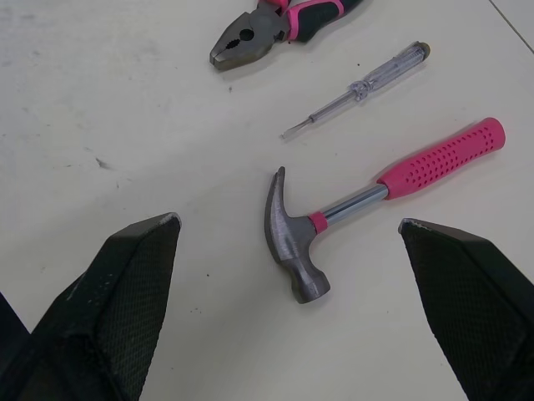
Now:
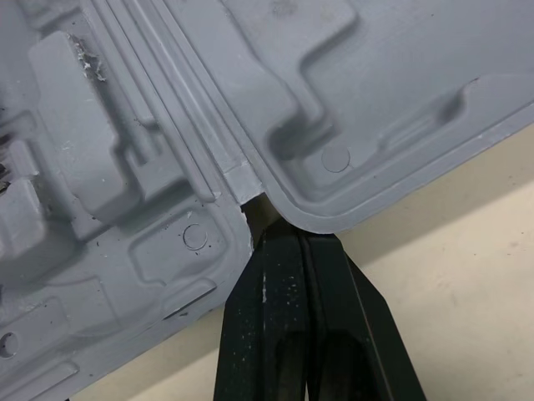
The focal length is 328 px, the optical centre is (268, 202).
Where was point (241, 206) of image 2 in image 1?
out of view
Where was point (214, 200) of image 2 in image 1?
out of view
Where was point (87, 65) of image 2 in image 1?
out of view
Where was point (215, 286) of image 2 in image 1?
out of view
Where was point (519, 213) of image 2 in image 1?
out of view
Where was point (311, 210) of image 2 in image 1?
out of view
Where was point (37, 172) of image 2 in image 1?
out of view
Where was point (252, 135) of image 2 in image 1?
out of view
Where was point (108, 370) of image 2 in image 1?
out of view
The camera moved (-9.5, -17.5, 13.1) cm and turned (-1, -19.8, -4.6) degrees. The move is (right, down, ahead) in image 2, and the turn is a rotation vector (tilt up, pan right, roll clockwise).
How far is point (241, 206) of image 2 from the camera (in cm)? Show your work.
In image 1: out of view, so can't triangulate
Estimated depth ≈ 8.5 cm
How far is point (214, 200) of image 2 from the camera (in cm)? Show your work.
In image 1: out of view, so can't triangulate
Estimated depth ≈ 8.6 cm
